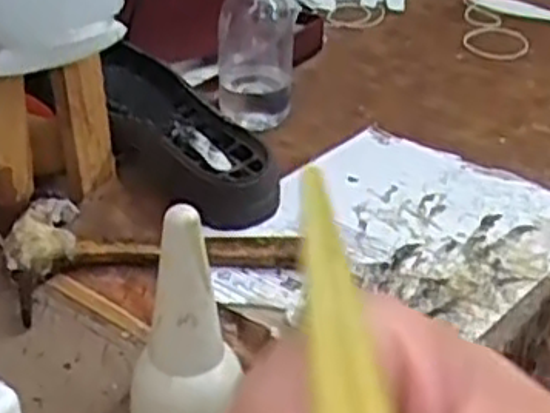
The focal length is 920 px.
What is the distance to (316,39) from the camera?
1030mm

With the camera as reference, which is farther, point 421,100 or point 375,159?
point 421,100

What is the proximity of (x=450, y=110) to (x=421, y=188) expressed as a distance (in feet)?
0.65

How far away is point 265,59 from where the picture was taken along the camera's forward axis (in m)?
0.90

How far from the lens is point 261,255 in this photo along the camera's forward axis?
0.68 metres

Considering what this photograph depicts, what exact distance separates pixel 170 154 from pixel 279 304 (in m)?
0.17

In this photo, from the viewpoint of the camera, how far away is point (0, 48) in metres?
0.64

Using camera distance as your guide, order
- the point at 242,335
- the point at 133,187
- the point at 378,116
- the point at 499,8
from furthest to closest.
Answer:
the point at 499,8, the point at 378,116, the point at 133,187, the point at 242,335

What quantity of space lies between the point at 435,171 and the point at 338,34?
36.5cm

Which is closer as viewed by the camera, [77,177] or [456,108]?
[77,177]

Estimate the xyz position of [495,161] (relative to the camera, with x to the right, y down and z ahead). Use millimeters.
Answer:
(203, -42, 851)

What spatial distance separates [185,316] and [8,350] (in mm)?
161

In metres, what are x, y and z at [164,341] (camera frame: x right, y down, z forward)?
(-0.064, 0.078, 0.530)

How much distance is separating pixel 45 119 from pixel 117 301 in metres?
0.17

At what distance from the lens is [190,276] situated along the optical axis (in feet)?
1.67

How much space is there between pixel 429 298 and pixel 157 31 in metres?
0.51

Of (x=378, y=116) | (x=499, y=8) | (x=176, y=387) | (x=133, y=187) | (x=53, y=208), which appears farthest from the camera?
(x=499, y=8)

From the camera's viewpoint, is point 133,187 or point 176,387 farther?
point 133,187

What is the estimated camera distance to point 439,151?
32.80 inches

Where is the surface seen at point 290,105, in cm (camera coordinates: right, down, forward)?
(1.6, -10.2, 93.1)

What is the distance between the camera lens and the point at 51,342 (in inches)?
24.39

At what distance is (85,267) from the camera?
0.69 metres

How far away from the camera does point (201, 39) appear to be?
3.330ft
